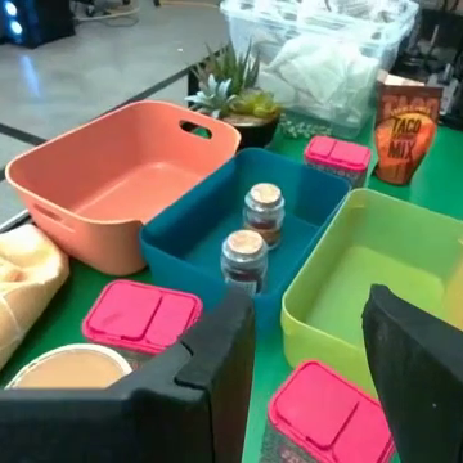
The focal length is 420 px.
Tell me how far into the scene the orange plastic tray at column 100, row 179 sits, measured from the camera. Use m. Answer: The orange plastic tray at column 100, row 179 sits about 0.478m away.
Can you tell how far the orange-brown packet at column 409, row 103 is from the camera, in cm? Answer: Approximately 50.8cm.
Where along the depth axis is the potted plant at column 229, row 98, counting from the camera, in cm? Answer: It's 52.5cm away.
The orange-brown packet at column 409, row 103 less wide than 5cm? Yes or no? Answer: No
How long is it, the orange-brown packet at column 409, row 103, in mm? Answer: About 125mm.
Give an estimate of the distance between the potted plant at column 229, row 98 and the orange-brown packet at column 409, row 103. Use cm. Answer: The distance is about 22.3cm.
